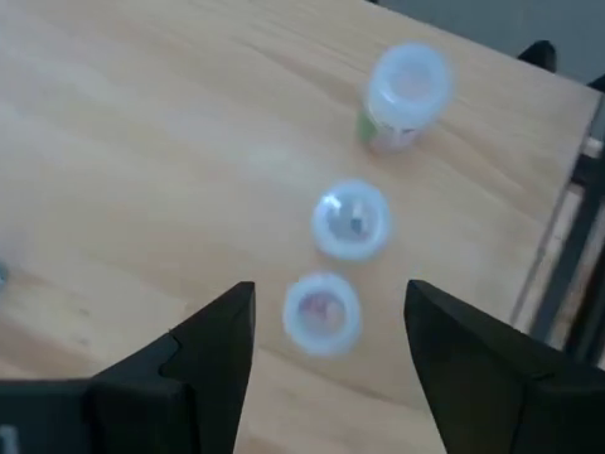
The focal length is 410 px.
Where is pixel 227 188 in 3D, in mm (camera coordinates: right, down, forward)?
(-42, -22, 228)

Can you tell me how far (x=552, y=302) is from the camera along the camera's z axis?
23.1 centimetres

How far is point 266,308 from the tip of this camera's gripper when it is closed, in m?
0.121

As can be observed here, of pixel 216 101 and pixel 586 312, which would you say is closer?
pixel 216 101

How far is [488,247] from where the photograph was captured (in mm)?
222

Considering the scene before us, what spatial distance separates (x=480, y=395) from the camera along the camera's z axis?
7.1 centimetres

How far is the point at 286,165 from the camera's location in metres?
0.228

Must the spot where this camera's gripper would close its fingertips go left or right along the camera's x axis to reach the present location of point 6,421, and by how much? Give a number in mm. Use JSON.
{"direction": "left", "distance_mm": 33}

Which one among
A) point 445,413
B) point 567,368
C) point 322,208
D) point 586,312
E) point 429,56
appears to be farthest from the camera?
point 586,312

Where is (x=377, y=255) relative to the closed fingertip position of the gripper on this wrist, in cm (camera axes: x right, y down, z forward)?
(3.2, -0.4, 11.4)

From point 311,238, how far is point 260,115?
7.5cm

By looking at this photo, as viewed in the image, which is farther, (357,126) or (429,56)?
(357,126)

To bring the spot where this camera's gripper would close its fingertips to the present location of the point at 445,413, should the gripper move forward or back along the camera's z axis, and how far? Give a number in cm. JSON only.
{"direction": "back", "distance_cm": 2.5}

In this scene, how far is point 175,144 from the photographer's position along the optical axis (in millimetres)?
231

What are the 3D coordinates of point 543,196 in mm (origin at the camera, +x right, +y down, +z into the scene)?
(130, -17, 224)

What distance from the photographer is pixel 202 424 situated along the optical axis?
0.062 m

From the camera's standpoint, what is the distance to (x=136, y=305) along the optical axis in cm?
37.2

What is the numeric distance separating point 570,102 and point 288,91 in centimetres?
15.5

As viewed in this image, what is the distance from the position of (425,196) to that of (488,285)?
0.191 feet

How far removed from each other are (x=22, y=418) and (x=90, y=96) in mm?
241

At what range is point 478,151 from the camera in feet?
0.736

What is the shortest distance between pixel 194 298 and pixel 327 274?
0.075 m

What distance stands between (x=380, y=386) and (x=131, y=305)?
23.6 cm

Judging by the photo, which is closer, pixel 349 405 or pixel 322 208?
pixel 322 208

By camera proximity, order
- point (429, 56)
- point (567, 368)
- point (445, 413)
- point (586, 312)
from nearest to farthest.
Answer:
point (567, 368) → point (445, 413) → point (429, 56) → point (586, 312)

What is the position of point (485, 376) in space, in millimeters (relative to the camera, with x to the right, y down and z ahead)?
(31, 25, 70)

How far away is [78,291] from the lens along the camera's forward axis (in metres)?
0.374
